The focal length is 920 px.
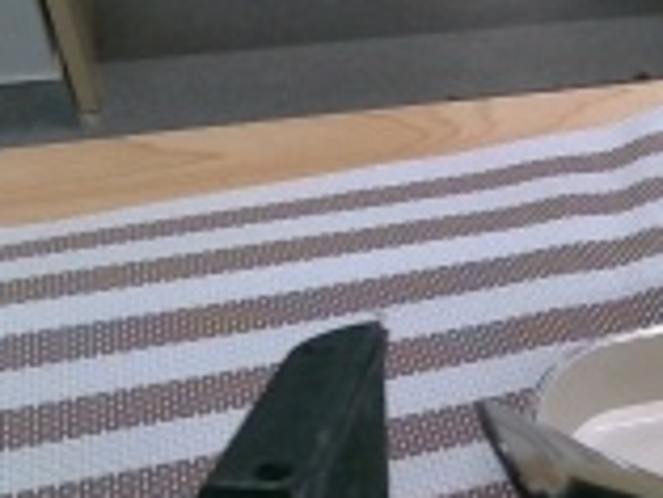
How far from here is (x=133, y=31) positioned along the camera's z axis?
154.0 cm

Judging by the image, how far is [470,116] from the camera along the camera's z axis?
12.70 inches

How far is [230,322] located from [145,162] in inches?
3.90

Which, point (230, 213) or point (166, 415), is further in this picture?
point (230, 213)

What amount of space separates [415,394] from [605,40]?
4.680ft

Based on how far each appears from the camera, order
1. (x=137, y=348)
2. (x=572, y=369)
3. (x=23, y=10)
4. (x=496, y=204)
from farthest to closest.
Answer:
(x=23, y=10) > (x=496, y=204) > (x=137, y=348) > (x=572, y=369)

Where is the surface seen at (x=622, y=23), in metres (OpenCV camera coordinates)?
(0.500, -0.388, 1.552)

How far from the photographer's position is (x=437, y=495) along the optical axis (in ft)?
0.627

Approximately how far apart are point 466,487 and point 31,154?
196 mm

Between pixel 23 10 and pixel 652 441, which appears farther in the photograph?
pixel 23 10

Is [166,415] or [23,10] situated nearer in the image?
[166,415]

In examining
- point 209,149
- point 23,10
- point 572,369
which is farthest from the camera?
point 23,10

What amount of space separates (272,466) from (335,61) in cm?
142.4

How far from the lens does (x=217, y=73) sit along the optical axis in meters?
1.445

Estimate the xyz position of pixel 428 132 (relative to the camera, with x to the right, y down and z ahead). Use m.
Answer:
(0.034, -0.039, 0.313)

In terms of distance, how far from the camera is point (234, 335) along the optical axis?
0.753 ft

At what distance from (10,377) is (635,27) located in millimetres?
1505

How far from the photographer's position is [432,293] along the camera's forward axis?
0.237 m

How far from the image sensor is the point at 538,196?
26.8 centimetres

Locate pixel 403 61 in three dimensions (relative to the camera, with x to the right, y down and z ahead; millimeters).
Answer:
(117, -291, 1466)

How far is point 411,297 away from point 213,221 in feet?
0.211

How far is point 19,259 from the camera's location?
25.7cm

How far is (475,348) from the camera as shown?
22.2cm
